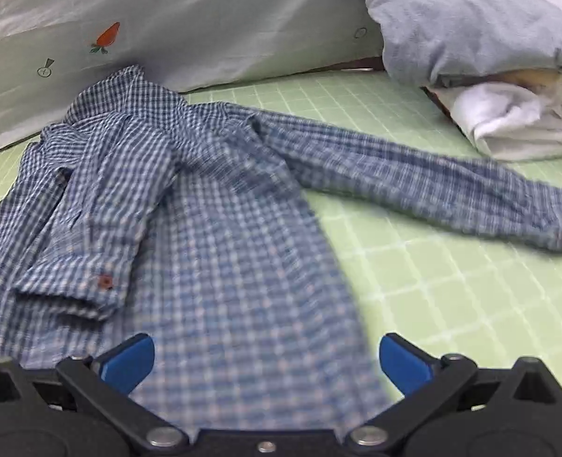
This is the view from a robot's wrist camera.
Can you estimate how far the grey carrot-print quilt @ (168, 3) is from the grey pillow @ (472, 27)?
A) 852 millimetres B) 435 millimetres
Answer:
B
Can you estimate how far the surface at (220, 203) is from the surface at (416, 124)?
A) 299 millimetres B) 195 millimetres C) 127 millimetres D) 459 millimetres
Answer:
A
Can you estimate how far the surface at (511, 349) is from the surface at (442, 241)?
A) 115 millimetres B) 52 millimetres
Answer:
A
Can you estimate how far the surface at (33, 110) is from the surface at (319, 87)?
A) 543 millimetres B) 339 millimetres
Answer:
A
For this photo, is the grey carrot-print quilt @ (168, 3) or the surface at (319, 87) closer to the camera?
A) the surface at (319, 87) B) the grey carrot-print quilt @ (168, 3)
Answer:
B
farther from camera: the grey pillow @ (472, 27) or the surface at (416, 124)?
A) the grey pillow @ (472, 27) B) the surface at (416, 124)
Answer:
B
